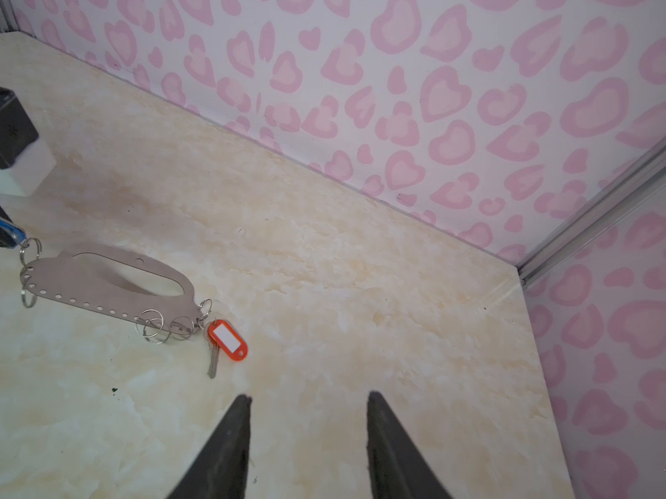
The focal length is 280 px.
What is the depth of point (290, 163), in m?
0.549
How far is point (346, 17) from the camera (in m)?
0.427
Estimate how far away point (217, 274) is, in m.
0.351
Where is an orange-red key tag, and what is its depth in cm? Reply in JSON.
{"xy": [224, 334], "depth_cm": 29.1}
